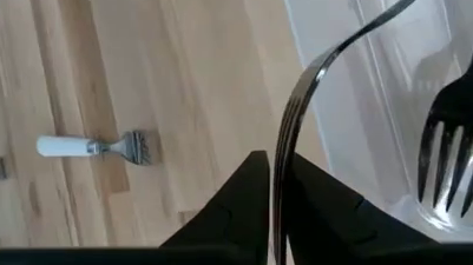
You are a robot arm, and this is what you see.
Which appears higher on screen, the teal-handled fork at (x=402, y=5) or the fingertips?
the teal-handled fork at (x=402, y=5)
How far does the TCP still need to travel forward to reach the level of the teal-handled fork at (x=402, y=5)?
6.6 cm
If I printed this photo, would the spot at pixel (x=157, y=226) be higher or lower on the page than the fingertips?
lower
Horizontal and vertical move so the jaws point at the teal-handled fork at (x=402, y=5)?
right 5.6 cm; up 3.7 cm
